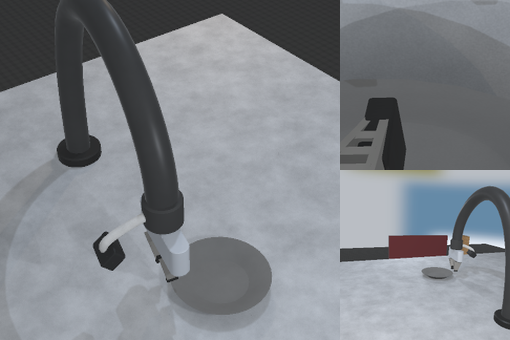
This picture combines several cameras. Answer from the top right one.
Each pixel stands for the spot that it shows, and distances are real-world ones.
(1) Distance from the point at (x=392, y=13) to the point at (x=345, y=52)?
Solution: 2.1 cm
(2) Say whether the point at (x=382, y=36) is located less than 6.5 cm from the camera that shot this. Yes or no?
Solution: no
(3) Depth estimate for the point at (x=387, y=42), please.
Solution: 14.2 cm
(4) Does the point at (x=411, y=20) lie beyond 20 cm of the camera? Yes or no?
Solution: no
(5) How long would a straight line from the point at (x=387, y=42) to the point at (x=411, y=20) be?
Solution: 1.1 cm
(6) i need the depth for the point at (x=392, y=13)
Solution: 13.5 cm
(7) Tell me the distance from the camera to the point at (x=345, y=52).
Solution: 14.5 cm
